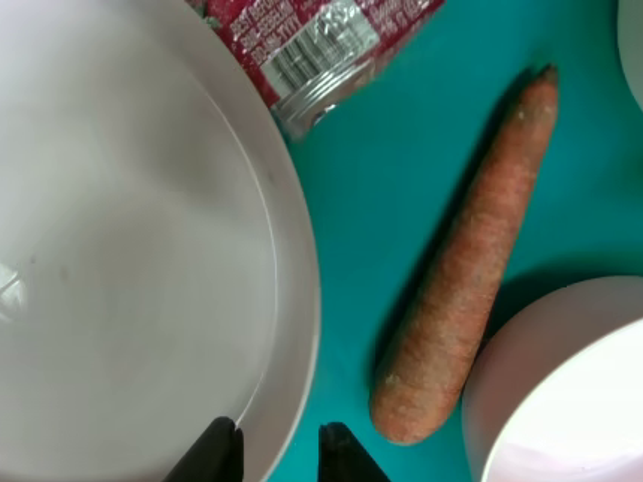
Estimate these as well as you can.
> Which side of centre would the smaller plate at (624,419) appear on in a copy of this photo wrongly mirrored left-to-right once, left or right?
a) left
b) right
a
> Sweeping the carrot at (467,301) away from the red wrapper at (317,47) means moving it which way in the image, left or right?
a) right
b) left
a
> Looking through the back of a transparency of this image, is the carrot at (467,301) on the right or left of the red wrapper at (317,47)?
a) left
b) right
a
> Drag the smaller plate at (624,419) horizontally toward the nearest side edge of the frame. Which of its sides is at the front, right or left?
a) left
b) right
b
